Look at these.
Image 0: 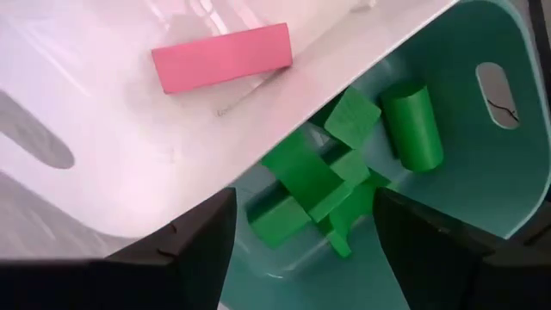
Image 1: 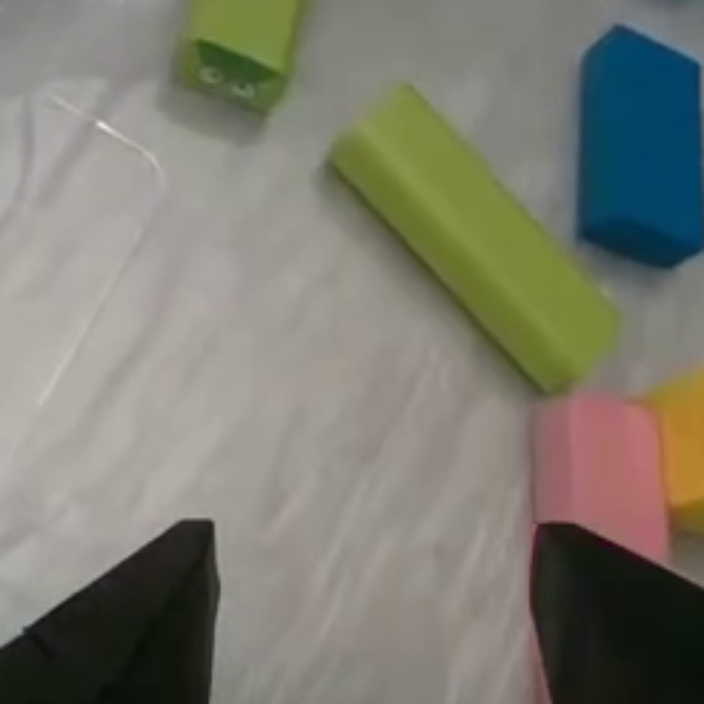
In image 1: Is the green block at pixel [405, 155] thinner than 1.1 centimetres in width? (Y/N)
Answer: N
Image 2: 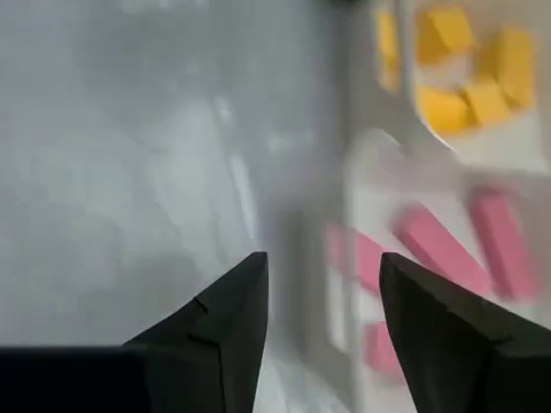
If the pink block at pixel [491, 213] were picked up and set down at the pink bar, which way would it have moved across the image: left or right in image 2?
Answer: left
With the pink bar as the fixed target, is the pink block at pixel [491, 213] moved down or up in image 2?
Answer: down
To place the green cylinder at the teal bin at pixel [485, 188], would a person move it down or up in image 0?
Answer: down
